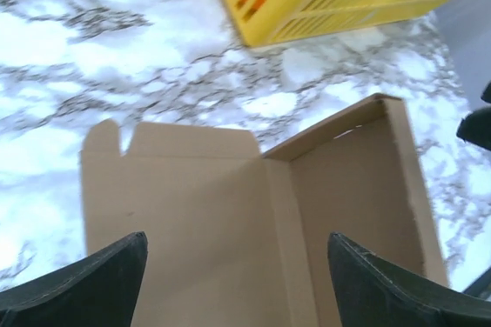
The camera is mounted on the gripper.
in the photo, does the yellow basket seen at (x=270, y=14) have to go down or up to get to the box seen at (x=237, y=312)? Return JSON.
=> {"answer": "down"}
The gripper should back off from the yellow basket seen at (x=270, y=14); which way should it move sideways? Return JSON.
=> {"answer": "left"}
